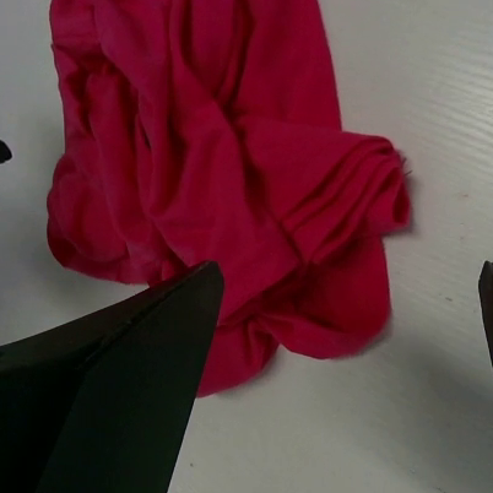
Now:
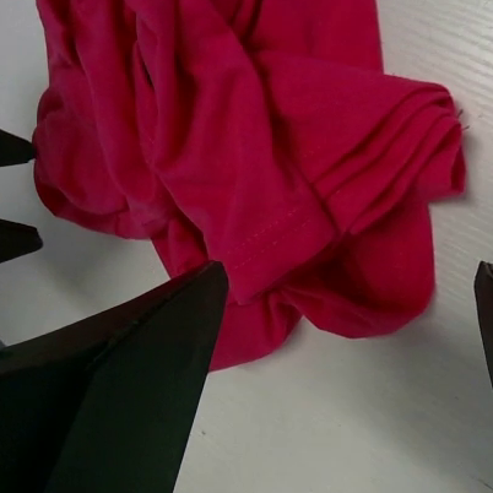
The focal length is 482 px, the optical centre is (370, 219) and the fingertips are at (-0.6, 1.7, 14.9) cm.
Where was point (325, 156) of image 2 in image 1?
[290, 198]
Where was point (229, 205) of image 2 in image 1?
[210, 241]
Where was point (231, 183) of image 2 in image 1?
[211, 223]
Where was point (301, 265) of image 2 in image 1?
[270, 289]
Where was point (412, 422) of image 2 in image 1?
[378, 437]
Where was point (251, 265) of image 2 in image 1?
[229, 290]
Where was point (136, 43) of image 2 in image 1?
[138, 114]
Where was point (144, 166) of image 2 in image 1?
[142, 215]
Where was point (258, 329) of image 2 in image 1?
[239, 356]
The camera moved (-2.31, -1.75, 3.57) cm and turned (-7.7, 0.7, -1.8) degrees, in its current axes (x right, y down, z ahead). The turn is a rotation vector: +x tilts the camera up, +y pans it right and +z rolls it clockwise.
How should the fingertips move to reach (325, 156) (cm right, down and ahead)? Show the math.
Same point in image 1: (290, 198)
Lens distortion: small
Corrected for the turn = (290, 198) rotated by (7.7, -0.7, 1.8) degrees = (284, 130)
Disparity in x = 284 - 325 = -41 px
Pixels from centre = 284 - 370 = -86 px
Depth = (focal length * move right - pixels from centre * move ahead) / disparity = (482 * (-2.31) - (-86) * 3.57) / (-41) = (-1113.42 - (-307.02)) / (-41) = -806.4 / (-41) = 19.7 cm
Right of the camera = (x - centre x) * depth / focal length = (325 - 370) * 19.7 / 482 = -1.8 cm
Down from the camera = (y - centre y) * depth / focal length = (156 - 219) * 19.7 / 482 = -2.6 cm
Offset = (right, down, depth) - fingertips = (-1.8, -2.6, 19.7) - (-0.6, 1.7, 14.9) = (-1.2, -4.3, 4.8) cm
If I closed now, would that point be between the fingertips? no
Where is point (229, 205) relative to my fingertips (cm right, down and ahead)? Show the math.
Same point in image 1: (210, 241)
Lens distortion: small
Corrected for the turn = (210, 241) rotated by (7.7, -0.7, 1.8) degrees = (203, 171)
Disparity in y = 171 - 205 = -34 px
Pixels from centre = 171 - 219 = -48 px
Depth = (focal length * move down - pixels from centre * move ahead) / disparity = (482 * (-1.75) - (-48) * 3.57) / (-34) = (-843.5 - (-171.36)) / (-34) = -672.14 / (-34) = 19.8 cm
Right of the camera = (x - centre x) * depth / focal length = (229 - 370) * 19.8 / 482 = -5.8 cm
Down from the camera = (y - centre y) * depth / focal length = (205 - 219) * 19.8 / 482 = -0.6 cm
Offset = (right, down, depth) - fingertips = (-5.8, -0.6, 19.8) - (-0.6, 1.7, 14.9) = (-5.2, -2.3, 4.9) cm
If I closed now, would that point be between the fingertips? no
